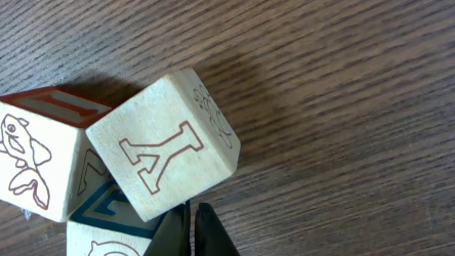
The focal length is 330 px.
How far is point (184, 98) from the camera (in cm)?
8.3
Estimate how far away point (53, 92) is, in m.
0.113
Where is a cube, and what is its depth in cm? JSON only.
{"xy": [164, 139], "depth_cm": 8.5}
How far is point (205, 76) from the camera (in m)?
0.110
